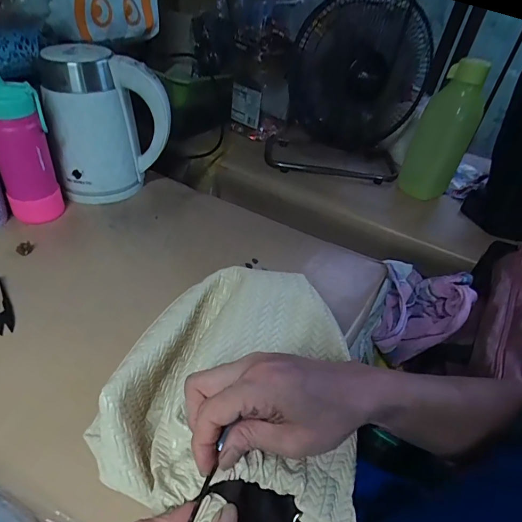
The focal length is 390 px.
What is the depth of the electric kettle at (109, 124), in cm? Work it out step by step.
Edges: (104, 46), (104, 204)
Real size ≈ 26.1 cm
Apparent size = 204 - 46 = 158 px
Distance from the camera = focal length · real size / apparent size = 390 · 26.1 / 158 = 64.4 cm
